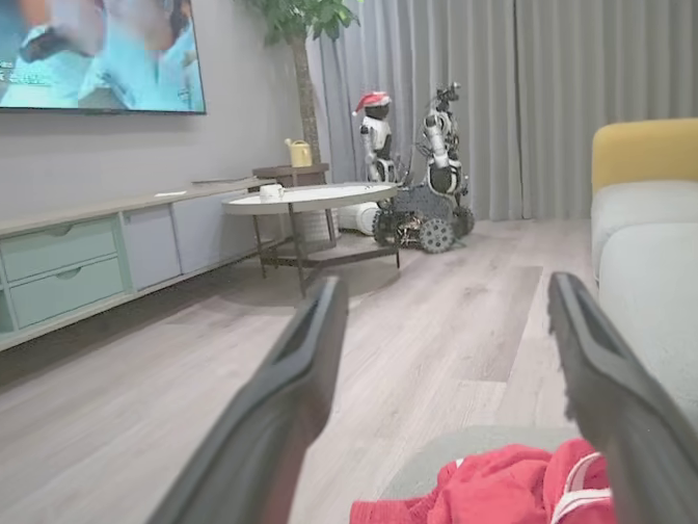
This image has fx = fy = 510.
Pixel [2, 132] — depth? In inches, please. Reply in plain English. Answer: Pixel [2, 132] has a depth from the camera of 79.5 in.
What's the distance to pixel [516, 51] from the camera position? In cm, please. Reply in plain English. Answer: Pixel [516, 51] lies at roughly 342.8 cm from the camera.
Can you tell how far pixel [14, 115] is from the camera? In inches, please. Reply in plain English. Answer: Measured from the camera, pixel [14, 115] is 80.8 in away.
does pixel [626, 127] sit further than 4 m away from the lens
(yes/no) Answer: no
